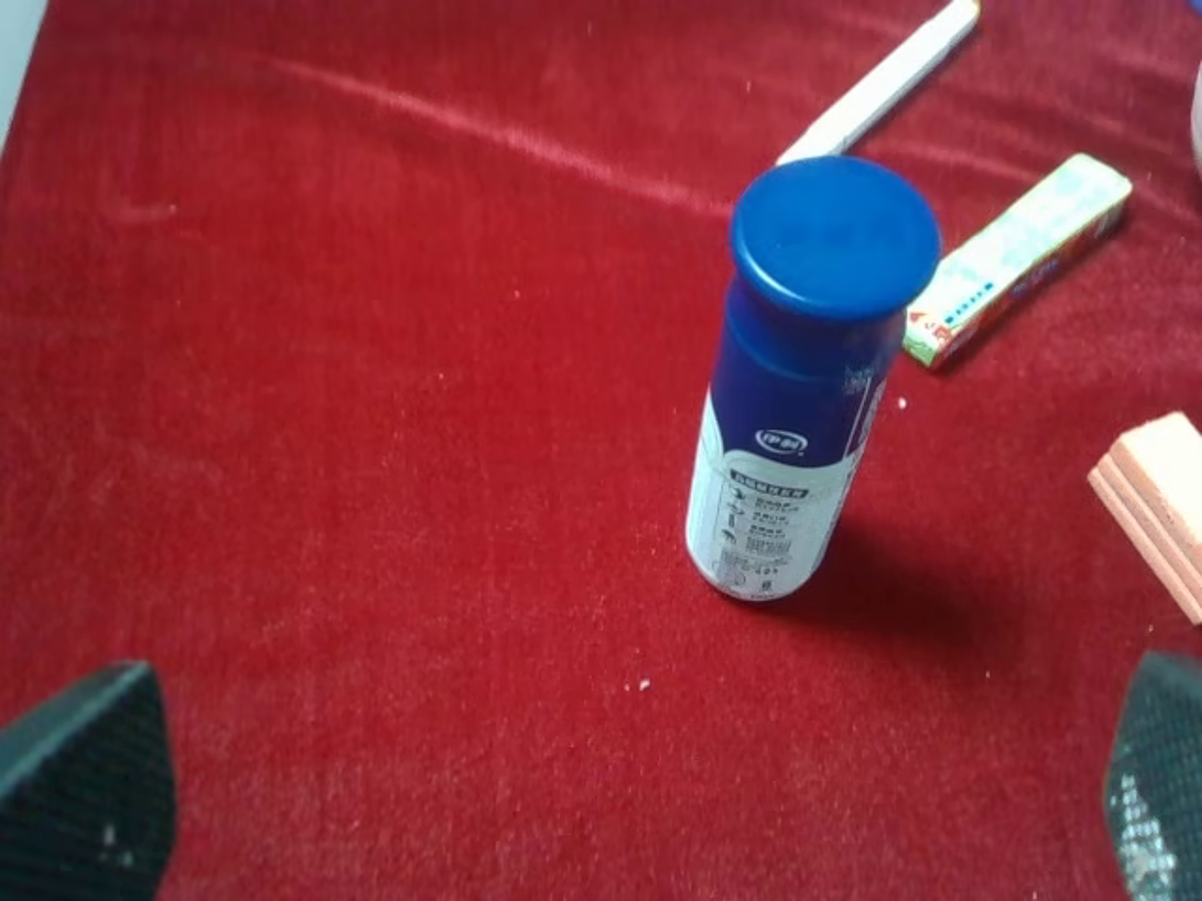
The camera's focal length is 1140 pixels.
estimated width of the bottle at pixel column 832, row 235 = 0.047 metres
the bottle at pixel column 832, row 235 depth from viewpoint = 0.270 metres
